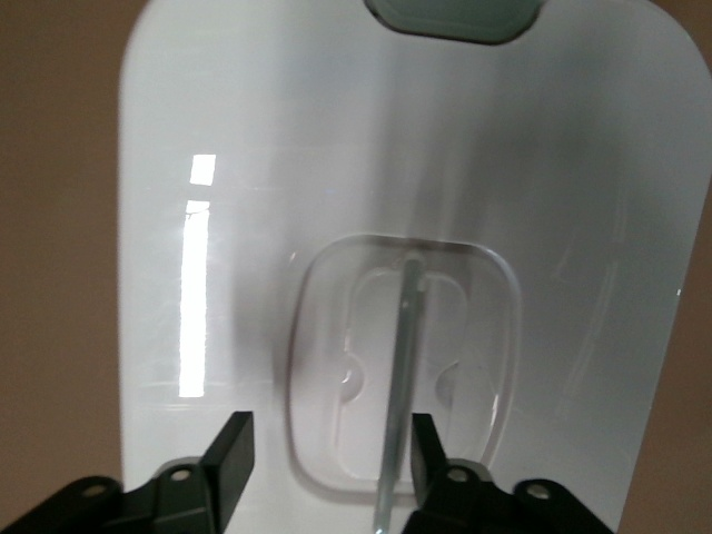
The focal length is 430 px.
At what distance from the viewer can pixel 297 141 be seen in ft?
0.56

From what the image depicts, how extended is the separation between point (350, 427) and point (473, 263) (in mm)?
93

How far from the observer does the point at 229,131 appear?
167 millimetres

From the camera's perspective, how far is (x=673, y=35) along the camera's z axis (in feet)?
0.55

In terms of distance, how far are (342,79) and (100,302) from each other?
0.444 ft

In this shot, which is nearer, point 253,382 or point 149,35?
point 149,35

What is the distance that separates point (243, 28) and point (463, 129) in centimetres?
9.2

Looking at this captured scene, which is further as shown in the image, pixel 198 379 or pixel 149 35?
pixel 198 379

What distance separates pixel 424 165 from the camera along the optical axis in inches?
6.82

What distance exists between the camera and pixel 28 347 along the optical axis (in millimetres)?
186

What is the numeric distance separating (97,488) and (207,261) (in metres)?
0.09

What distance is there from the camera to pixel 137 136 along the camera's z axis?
16.6cm

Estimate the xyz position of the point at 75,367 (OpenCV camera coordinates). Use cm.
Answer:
(-12.5, 4.2, 18.8)

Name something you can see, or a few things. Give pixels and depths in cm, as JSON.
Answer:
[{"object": "box", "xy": [223, 168], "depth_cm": 17.0}]

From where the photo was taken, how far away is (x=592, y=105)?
0.561 ft

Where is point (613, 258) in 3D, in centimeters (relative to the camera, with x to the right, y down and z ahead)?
(11.0, -0.6, 18.5)

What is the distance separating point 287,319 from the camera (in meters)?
0.18
